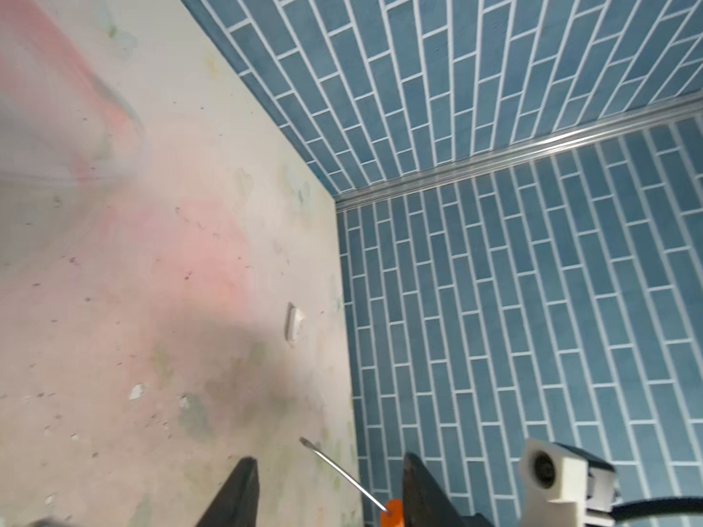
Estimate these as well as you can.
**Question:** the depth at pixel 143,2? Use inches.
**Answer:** 12.5 inches.

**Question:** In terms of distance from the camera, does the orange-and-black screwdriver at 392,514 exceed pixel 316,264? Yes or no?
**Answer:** No.

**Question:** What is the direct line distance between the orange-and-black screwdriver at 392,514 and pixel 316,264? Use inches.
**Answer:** 19.2 inches.

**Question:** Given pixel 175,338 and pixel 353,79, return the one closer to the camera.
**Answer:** Pixel 175,338.

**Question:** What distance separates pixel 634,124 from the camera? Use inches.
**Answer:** 28.4 inches.

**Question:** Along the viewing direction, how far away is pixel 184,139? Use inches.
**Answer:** 13.3 inches.

